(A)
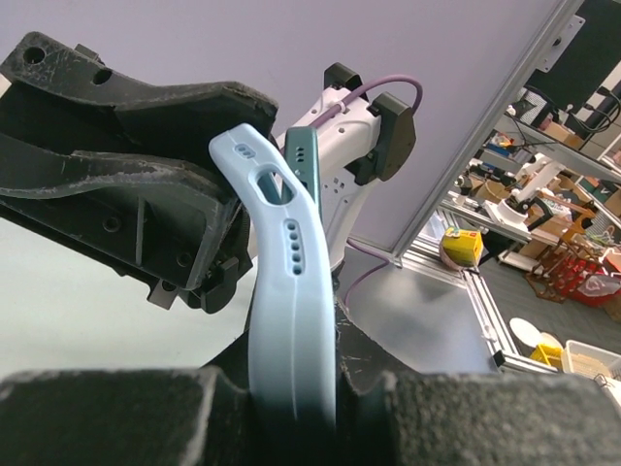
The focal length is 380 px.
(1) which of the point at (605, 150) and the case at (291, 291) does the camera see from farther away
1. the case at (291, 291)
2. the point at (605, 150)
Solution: 2. the point at (605, 150)
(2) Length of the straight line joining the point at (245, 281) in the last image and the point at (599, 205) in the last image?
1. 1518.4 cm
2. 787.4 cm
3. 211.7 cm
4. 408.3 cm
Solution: 4. 408.3 cm
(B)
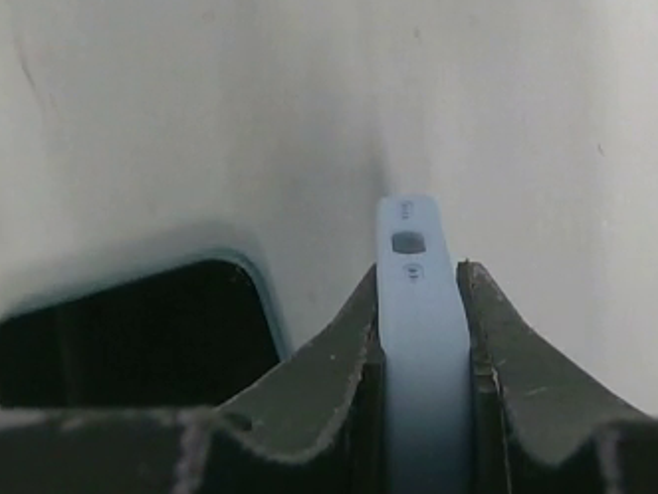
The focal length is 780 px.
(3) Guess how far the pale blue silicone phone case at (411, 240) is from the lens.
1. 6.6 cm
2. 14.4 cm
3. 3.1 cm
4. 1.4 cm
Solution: 2. 14.4 cm
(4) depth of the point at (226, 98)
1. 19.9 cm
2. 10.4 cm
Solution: 1. 19.9 cm
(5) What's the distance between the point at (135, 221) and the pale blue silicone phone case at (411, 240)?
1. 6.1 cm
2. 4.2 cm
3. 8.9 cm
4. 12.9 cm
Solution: 3. 8.9 cm
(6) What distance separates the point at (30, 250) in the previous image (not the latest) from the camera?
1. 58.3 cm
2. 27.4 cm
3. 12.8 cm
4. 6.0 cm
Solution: 1. 58.3 cm
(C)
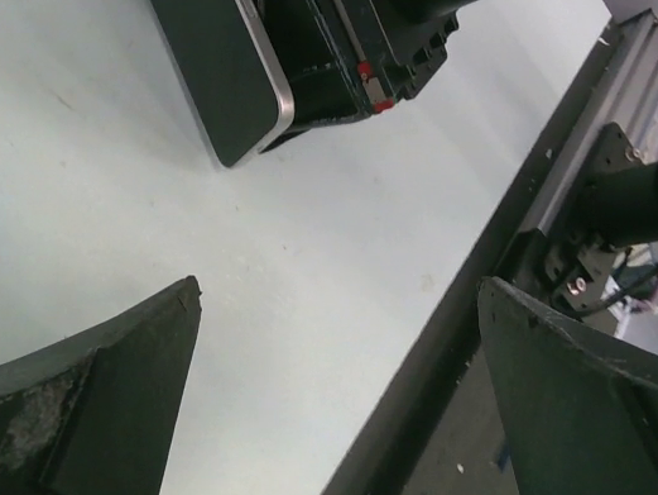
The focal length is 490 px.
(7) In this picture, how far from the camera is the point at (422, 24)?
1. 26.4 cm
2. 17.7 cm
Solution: 2. 17.7 cm
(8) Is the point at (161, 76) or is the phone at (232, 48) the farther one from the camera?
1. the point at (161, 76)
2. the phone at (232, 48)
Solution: 1. the point at (161, 76)
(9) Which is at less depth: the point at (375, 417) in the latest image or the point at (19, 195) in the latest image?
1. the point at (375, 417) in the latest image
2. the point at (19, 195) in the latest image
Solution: 2. the point at (19, 195) in the latest image
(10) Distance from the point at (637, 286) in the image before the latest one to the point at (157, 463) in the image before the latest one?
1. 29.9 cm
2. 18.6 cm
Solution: 2. 18.6 cm
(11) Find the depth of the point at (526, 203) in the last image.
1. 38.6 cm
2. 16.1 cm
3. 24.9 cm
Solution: 1. 38.6 cm
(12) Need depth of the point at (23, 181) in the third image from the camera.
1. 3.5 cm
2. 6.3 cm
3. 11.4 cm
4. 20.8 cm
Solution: 4. 20.8 cm
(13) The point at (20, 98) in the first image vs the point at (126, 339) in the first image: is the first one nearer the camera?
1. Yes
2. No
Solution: 1. Yes
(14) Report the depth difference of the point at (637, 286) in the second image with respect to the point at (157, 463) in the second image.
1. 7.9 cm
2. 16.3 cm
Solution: 2. 16.3 cm
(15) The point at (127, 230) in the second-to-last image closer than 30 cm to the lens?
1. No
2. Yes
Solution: 2. Yes
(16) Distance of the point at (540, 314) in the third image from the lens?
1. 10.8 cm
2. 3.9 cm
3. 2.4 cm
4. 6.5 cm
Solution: 1. 10.8 cm
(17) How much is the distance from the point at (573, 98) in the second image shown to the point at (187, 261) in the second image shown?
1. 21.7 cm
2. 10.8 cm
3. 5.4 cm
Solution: 2. 10.8 cm
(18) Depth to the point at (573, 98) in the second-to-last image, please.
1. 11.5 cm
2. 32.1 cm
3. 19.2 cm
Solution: 3. 19.2 cm
